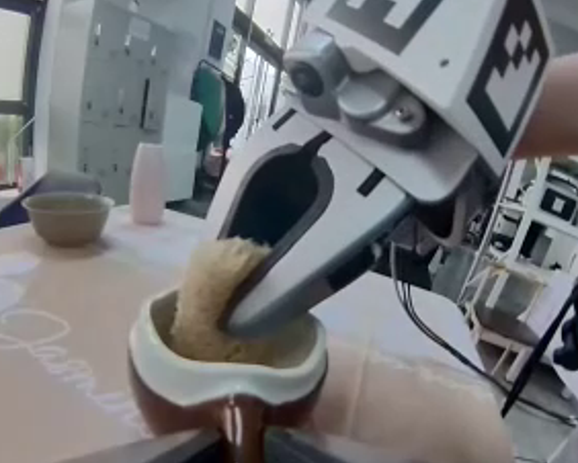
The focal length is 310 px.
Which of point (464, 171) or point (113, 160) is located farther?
point (113, 160)

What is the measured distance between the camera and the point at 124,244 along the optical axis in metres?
0.365

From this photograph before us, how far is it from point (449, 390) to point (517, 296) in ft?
5.906

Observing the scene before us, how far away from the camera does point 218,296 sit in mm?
134

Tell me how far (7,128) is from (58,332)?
2835mm

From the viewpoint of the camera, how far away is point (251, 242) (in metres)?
0.141

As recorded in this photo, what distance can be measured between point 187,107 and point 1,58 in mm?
1691

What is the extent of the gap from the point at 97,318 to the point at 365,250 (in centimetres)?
20.9

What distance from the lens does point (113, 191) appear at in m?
2.272

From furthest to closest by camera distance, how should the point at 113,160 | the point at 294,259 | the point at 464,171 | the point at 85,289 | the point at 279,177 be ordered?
the point at 113,160, the point at 85,289, the point at 279,177, the point at 294,259, the point at 464,171

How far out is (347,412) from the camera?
18.5cm

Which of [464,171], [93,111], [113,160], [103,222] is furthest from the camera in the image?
[113,160]

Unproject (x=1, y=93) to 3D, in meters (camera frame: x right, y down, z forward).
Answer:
(-2.169, -1.189, 1.744)

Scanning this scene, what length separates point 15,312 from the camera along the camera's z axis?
0.599 ft

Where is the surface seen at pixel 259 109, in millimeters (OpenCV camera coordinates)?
(-399, -1777, 4405)

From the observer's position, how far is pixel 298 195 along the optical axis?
0.573 ft

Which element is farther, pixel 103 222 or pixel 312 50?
pixel 103 222

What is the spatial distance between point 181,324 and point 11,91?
295.7cm

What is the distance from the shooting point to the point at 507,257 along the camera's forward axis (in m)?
1.584

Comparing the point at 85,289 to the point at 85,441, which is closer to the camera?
the point at 85,441

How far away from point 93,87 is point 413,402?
8.238 ft

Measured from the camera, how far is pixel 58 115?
190.9 cm

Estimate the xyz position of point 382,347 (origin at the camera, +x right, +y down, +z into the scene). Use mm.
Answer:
(91, 108, 278)
